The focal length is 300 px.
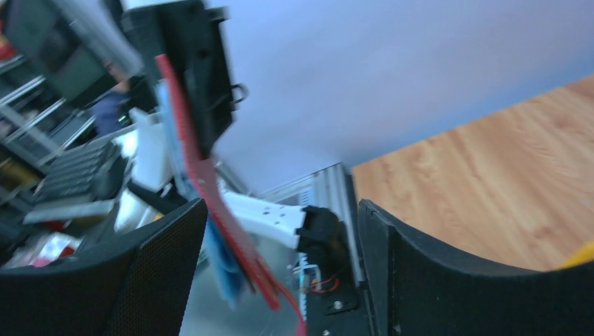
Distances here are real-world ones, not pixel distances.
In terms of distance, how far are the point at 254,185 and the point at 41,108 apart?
4.146 m

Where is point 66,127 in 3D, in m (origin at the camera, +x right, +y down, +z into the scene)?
(-2.906, -0.500, 3.802)

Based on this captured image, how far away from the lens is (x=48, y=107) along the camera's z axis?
3.701m

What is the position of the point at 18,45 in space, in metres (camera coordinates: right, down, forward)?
(-0.578, -0.254, 0.628)

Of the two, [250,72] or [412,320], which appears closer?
[412,320]

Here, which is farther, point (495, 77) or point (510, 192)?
point (495, 77)

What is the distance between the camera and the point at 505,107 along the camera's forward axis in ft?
2.317

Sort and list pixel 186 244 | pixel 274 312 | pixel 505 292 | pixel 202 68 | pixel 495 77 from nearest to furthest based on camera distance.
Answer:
pixel 505 292 → pixel 186 244 → pixel 202 68 → pixel 274 312 → pixel 495 77

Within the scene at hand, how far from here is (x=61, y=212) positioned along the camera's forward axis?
25.09 inches

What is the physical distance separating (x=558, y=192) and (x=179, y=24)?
23.94 inches

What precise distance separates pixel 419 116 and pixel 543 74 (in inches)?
10.66

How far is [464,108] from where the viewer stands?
0.722m

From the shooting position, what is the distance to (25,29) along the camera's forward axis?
0.565 m

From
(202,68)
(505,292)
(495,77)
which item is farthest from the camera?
(495,77)

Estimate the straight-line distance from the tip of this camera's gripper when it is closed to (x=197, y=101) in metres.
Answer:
0.116

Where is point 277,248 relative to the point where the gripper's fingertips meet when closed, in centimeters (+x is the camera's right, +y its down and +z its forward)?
(-3.5, 17.9, 57.7)

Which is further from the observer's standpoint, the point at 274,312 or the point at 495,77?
the point at 495,77

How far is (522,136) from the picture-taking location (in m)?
0.604

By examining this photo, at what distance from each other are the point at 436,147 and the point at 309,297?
0.441 metres

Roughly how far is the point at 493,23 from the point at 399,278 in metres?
0.714

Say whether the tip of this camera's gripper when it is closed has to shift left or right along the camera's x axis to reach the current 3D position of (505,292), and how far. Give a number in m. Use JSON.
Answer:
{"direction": "right", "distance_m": 0.039}

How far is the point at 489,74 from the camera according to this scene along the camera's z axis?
67.1cm

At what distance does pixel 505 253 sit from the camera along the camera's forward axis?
0.470m

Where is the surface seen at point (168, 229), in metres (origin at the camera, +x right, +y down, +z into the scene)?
(-0.044, 0.022, 0.104)

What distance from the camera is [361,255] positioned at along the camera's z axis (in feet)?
1.961

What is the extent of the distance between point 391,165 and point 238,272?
625mm

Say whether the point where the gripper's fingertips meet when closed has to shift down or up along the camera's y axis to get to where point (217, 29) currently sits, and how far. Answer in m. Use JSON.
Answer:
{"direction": "up", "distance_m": 0.130}
